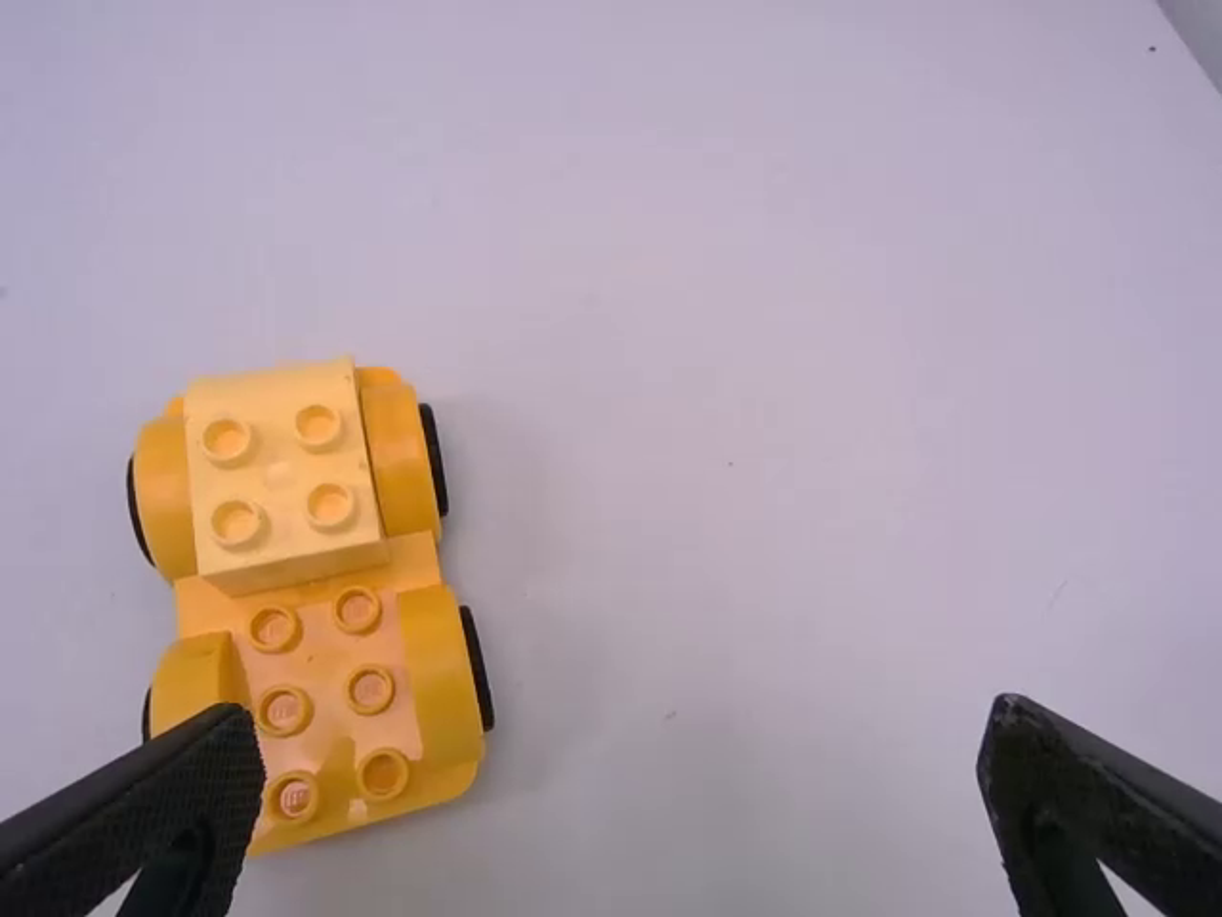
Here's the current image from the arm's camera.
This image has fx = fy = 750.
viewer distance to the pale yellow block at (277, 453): 5 in
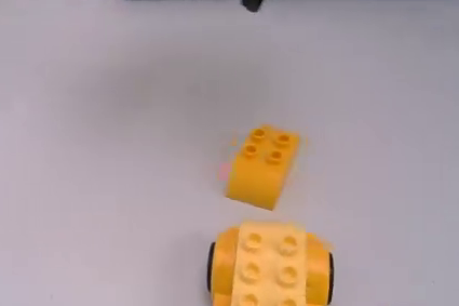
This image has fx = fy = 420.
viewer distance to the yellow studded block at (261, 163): 10 in
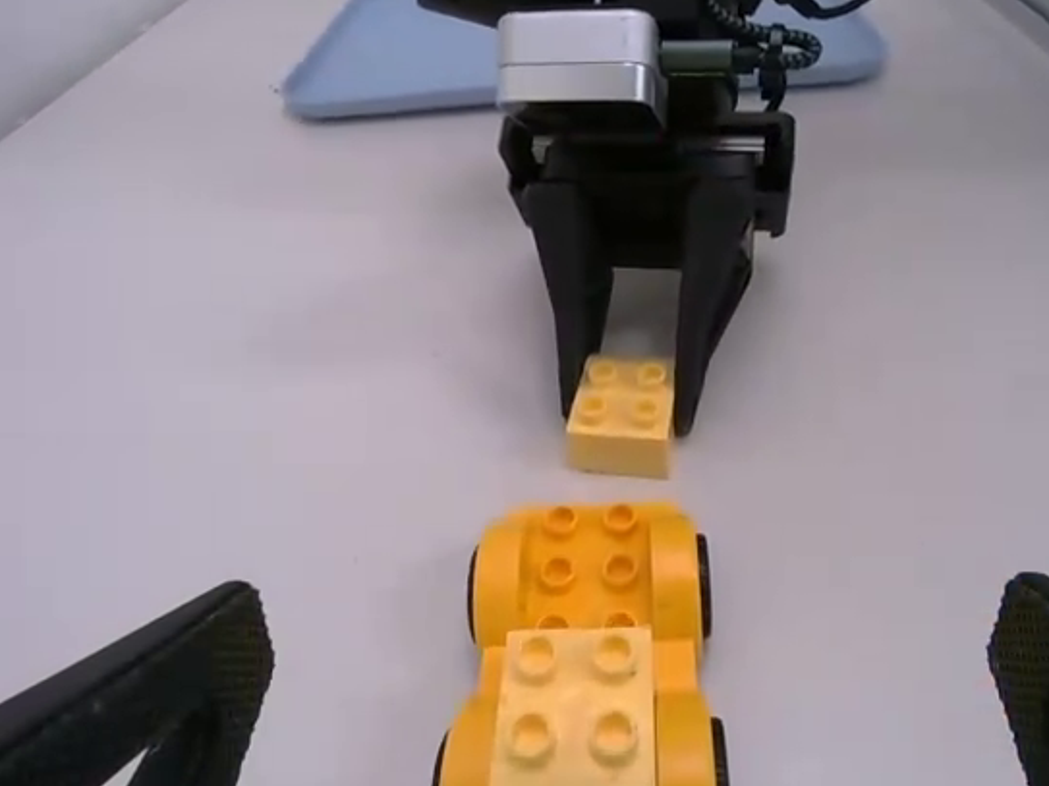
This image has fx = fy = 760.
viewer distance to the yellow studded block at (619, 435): 9 in
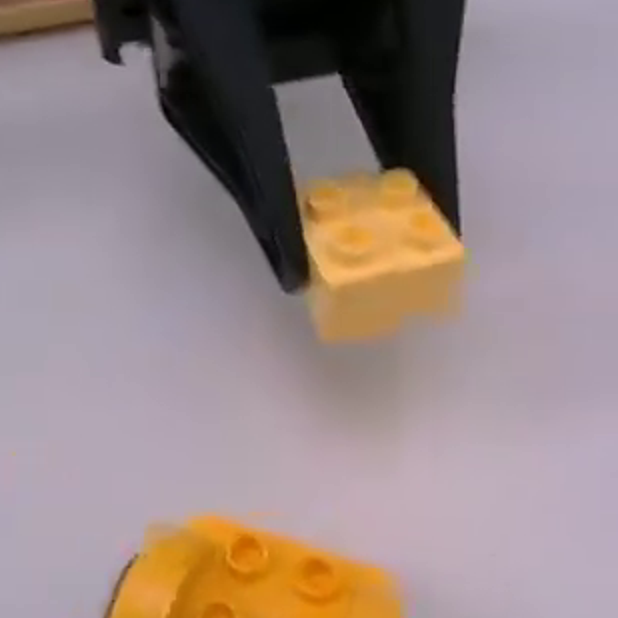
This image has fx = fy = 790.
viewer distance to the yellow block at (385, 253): 7 in
